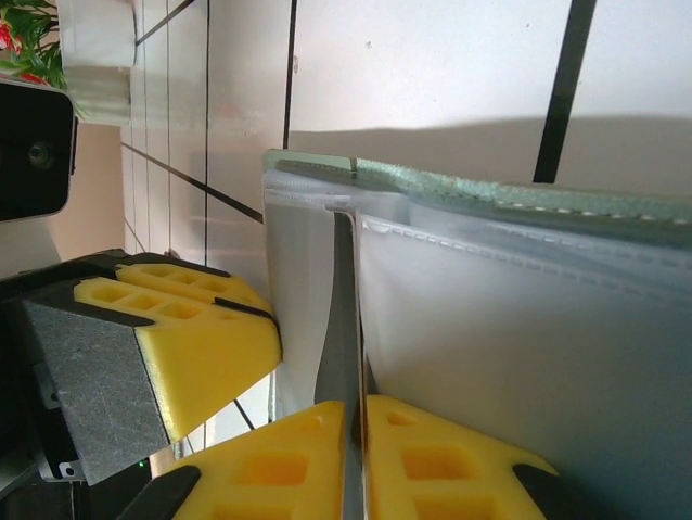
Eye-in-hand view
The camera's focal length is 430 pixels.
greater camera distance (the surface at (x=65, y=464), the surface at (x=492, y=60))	the surface at (x=65, y=464)
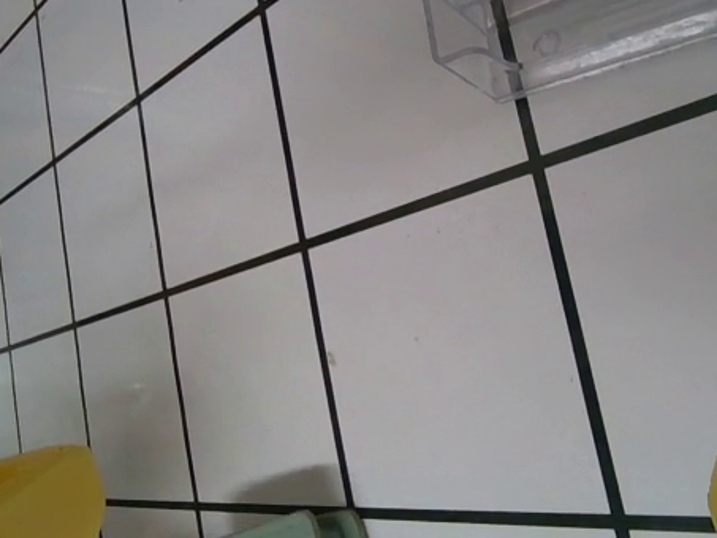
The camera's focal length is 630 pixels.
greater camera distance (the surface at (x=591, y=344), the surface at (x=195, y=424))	the surface at (x=195, y=424)
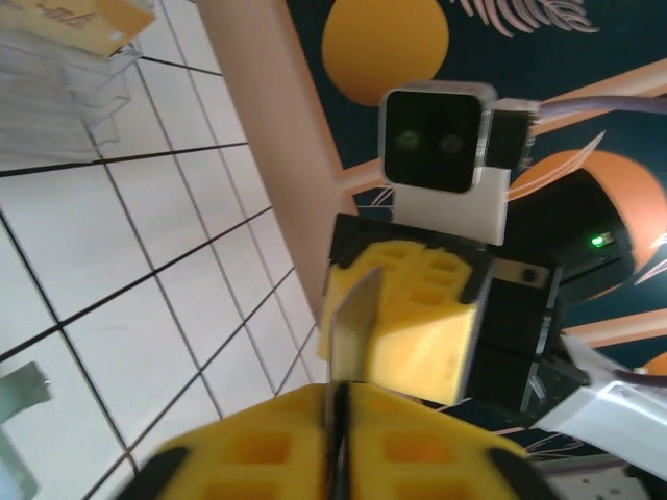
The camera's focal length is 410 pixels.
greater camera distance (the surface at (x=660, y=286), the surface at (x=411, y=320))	the surface at (x=660, y=286)
